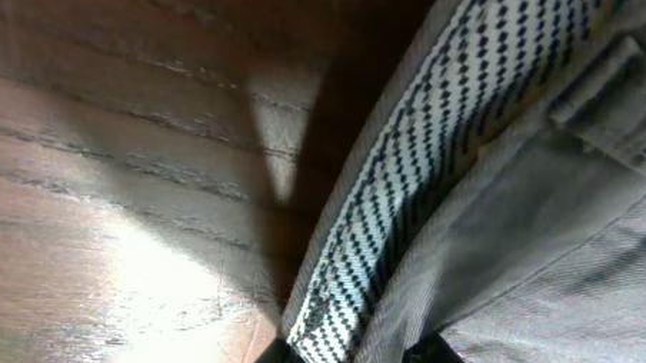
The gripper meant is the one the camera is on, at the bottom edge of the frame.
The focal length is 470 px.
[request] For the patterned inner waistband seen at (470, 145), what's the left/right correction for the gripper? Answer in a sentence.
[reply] My estimate is 1.8 centimetres right.
